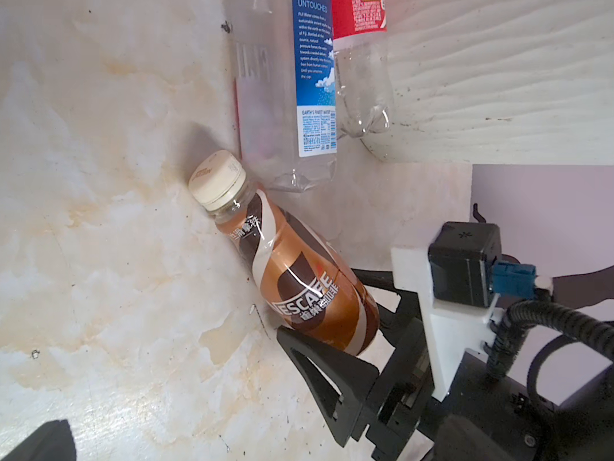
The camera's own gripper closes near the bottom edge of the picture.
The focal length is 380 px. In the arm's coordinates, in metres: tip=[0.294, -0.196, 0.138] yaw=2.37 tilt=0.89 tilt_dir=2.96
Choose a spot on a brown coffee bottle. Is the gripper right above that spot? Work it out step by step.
Brown coffee bottle: pixel (296, 278)
Going straight down, the gripper lands at: (55, 336)
Offset right in the image ≈ 0.126 m
Offset up in the image ≈ 0.017 m
Image right, in the arm's axes = (cos(yaw), sin(yaw)) = (cos(2.37), sin(2.37)) = (-0.717, 0.697)
Image up, in the arm's axes = (-sin(yaw), cos(yaw)) = (-0.697, -0.717)
Move = offset right × image right + offset up × image up = 0.126 × (-0.717, 0.697) + 0.017 × (-0.697, -0.717) = (-0.102, 0.076) m
Target = tip + move = (0.294, -0.196) + (-0.102, 0.076) = (0.192, -0.120) m
Distance to move = √((-0.102)² + 0.076²) = 0.127 m
Lined up (within 0.02 m)? 0.127 ≥ 0.02, so no
